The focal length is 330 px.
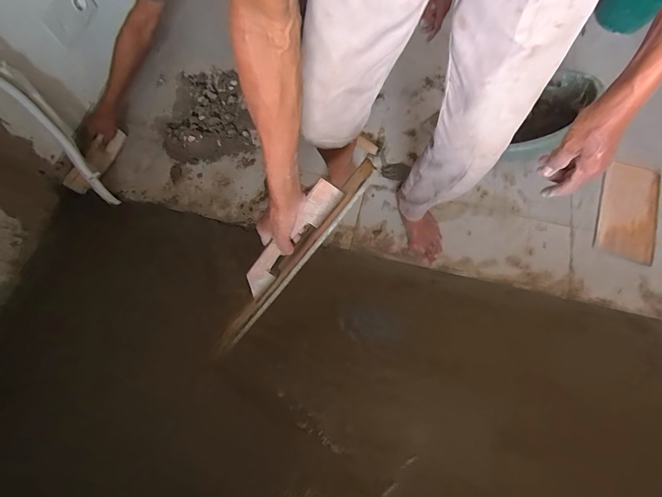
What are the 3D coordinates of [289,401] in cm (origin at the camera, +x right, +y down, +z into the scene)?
(-10.0, 36.9, 80.2)

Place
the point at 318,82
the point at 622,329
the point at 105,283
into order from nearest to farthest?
the point at 318,82 → the point at 622,329 → the point at 105,283

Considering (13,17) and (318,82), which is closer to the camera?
(318,82)

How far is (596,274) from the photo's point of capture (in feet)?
2.924

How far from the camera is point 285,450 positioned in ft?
2.483

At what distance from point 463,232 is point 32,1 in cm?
124.4

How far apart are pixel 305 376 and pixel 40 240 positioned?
32.76 inches

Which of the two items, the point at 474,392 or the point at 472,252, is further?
the point at 472,252

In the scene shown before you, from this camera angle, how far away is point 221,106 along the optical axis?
1.136 m

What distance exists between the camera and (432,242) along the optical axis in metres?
0.935

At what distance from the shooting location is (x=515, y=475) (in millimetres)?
783

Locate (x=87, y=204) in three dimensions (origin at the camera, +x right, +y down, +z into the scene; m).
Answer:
(-0.739, -0.132, 1.036)

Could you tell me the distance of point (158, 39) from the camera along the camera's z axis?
1.208 m

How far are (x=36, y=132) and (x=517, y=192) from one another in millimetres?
1375

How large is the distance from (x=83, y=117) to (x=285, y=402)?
107.1 centimetres

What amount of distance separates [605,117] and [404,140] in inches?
28.57

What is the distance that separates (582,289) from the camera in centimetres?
88.0

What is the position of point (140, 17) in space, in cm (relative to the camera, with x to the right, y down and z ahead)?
(-55.4, -67.3, 99.8)

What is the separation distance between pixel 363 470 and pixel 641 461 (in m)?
0.665

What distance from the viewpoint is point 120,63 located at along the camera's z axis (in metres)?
1.013

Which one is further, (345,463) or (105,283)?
(105,283)

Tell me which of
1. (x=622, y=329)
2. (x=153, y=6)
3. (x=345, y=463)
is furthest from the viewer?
(x=153, y=6)

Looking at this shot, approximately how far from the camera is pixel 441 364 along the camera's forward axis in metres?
0.834
